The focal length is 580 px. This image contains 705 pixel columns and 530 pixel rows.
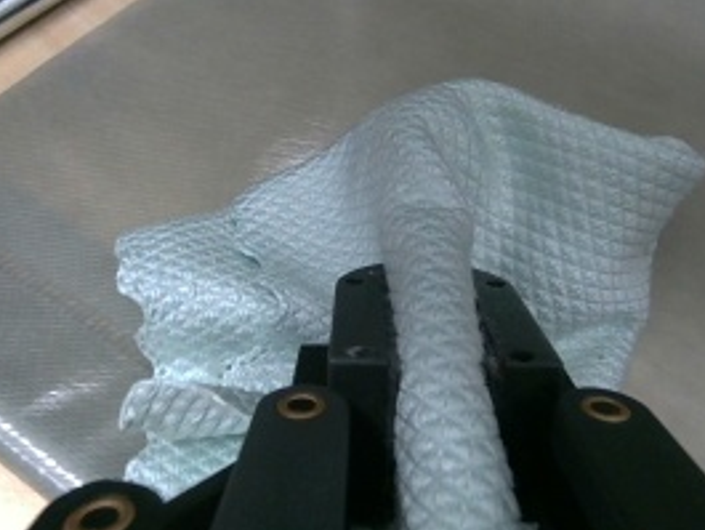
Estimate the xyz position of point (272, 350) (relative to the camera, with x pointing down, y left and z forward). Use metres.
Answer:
(0.014, 0.013, 0.097)

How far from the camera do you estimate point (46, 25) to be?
0.598ft

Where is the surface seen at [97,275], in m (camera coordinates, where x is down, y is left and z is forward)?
(0.002, 0.057, 0.131)

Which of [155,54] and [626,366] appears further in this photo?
[155,54]

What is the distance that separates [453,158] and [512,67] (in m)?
0.086

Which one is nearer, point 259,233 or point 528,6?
point 259,233

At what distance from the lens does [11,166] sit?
5.89 inches

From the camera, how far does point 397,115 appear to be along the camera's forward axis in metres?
0.096

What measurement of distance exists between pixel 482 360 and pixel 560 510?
0.020 m

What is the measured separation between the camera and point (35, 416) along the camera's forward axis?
105 mm

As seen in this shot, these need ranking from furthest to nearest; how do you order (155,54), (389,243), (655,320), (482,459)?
1. (155,54)
2. (655,320)
3. (389,243)
4. (482,459)

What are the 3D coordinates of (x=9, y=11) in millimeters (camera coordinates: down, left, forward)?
(-78, 105, 179)

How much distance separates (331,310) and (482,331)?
28 mm

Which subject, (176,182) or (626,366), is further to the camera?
(176,182)

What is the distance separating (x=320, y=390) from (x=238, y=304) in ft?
0.109

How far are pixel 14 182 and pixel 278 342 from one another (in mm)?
94

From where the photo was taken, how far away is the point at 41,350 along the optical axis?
0.121 metres

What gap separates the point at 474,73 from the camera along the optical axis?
0.541 ft

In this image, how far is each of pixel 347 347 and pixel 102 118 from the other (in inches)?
4.73

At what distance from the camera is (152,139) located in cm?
15.4

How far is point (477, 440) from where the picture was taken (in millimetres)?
64

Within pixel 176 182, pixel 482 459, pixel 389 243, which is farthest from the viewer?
pixel 176 182

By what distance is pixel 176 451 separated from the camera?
89 mm
